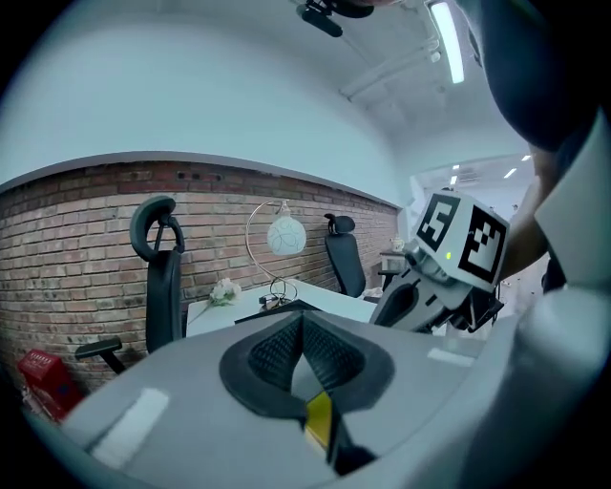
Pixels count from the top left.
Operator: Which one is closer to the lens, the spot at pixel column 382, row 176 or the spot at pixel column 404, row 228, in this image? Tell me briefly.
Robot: The spot at pixel column 382, row 176.
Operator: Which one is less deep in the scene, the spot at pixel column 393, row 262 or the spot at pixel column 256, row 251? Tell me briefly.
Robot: Should be the spot at pixel column 256, row 251.
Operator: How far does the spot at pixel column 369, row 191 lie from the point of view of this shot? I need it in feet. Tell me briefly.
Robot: Approximately 4.9 feet.
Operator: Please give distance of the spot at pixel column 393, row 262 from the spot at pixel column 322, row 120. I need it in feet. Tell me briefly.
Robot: 5.5 feet
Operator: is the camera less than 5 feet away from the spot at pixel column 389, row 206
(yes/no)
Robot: No
